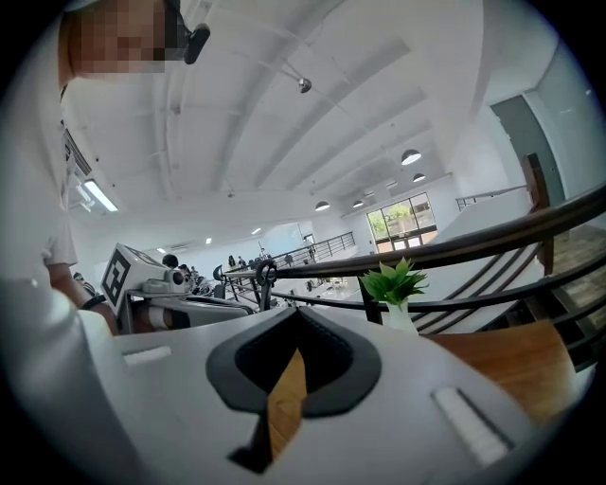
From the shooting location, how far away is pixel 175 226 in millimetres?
3836

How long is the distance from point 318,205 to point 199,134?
14.441 ft

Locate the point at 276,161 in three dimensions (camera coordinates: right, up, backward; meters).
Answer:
(-0.818, 2.581, -4.388)

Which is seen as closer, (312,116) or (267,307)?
(267,307)

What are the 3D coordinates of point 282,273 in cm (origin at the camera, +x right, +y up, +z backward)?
(-15.1, -26.9, -111.7)

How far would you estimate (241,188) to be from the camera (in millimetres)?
5134

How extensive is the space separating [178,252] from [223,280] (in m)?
4.437

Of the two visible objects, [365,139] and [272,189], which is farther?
[272,189]

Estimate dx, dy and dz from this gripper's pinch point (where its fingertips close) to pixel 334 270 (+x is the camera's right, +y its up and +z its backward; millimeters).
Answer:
(187, -116, -655)

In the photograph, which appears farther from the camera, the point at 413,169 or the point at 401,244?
the point at 401,244

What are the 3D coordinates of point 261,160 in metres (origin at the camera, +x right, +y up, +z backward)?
(-1.293, 2.560, -4.239)

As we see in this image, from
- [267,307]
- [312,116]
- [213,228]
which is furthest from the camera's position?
[213,228]

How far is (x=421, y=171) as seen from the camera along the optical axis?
4862 millimetres

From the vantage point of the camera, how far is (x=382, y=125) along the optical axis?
3.402m

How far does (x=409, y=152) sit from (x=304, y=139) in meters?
2.922

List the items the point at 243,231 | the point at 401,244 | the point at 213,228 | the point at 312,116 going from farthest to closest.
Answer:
the point at 401,244
the point at 243,231
the point at 213,228
the point at 312,116

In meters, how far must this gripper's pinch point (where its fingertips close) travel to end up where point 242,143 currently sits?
4.323

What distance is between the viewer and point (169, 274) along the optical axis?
0.155m

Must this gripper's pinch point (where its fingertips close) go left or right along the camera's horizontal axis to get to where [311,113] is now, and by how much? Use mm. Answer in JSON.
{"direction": "right", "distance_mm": 242}

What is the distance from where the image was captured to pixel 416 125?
326.6 centimetres

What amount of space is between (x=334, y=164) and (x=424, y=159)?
397.4cm

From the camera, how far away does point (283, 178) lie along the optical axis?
5.586 m

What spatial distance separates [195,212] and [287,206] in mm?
3619

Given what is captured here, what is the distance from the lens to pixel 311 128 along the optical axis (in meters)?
3.229

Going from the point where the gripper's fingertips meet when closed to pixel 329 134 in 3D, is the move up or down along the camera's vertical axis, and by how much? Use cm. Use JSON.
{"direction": "up", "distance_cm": 326.4}

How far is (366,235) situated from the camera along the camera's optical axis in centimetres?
767.8

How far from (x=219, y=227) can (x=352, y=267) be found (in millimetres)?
5118
